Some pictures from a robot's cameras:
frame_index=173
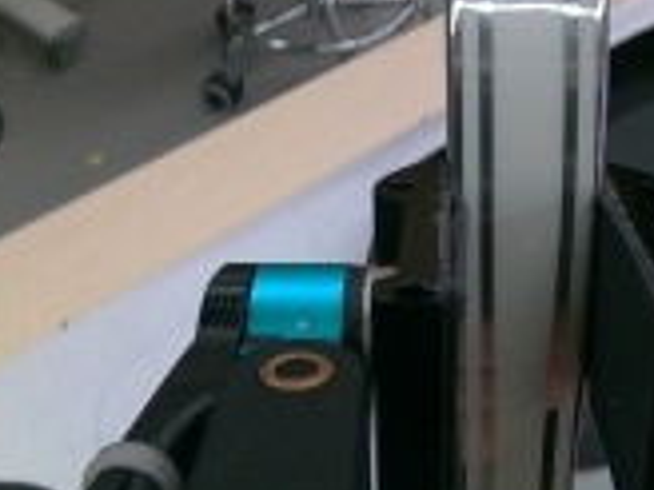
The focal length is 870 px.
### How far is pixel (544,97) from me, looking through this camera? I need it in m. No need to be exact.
0.08 m from the camera.

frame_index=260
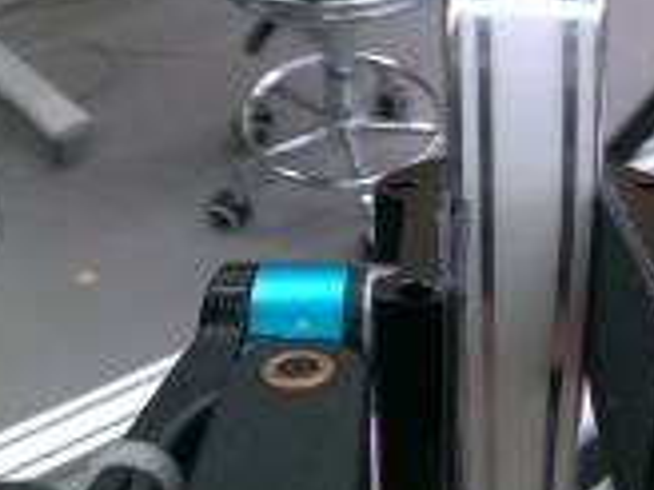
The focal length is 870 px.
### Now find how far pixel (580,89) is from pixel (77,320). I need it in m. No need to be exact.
~1.23 m

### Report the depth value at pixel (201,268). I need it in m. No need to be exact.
Around 1.30 m.

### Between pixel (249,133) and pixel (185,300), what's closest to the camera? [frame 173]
It's pixel (185,300).

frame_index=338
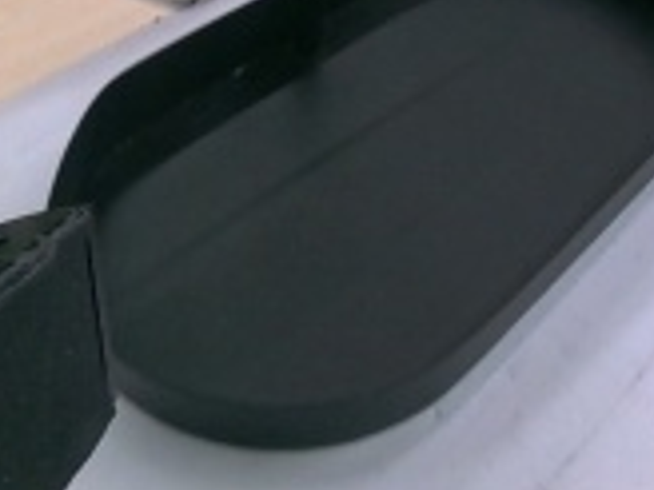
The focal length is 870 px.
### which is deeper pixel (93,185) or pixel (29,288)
It's pixel (93,185).

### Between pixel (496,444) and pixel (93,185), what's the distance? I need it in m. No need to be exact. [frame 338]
Around 0.16 m, point to point.

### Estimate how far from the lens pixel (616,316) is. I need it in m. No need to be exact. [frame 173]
0.08 m or so.

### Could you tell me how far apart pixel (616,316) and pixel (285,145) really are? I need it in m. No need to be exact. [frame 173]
0.40 m

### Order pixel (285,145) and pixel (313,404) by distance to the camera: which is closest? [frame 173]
Pixel (313,404) is in front.

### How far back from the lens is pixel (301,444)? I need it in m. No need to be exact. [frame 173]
Close to 0.06 m.

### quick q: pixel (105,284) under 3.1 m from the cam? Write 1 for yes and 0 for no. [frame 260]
1

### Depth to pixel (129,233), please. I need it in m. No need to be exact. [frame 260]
Maybe 1.36 m.

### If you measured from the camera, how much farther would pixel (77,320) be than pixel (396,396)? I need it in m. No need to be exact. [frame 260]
About 1.17 m further away.

